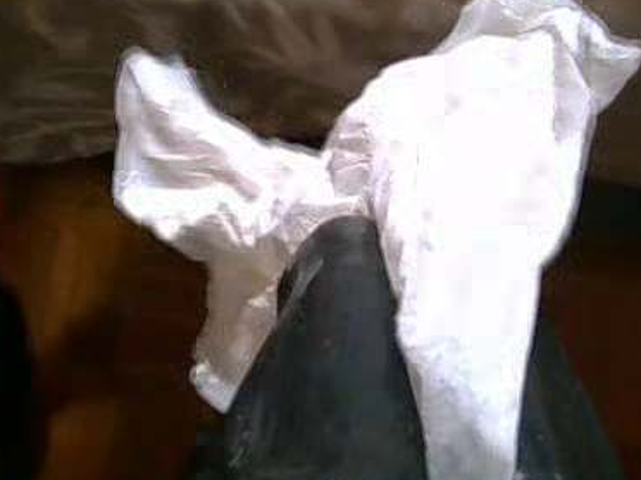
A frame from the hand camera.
The crumpled tissue at 450,215 is at a depth of 6.9cm.
From the camera's viewpoint, the closer of the surface at 78,28 and the surface at 304,196 is the surface at 304,196.
Comparing the surface at 409,329 with the surface at 378,26, the nearer to the camera is the surface at 409,329.
From the look of it, the surface at 42,439 is 72.9cm from the camera.
Relative to the camera, the surface at 371,24 sits at a depth of 26.1cm.
Measured from the camera, the surface at 252,2 is 25.6cm away.
